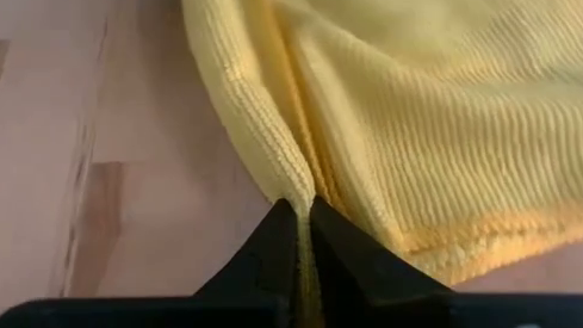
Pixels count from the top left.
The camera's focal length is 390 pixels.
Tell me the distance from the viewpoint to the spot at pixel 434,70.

It's 4.7 inches away.

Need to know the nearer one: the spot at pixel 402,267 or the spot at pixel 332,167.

The spot at pixel 402,267.

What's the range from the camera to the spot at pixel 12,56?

Roughly 4.8 inches from the viewpoint.

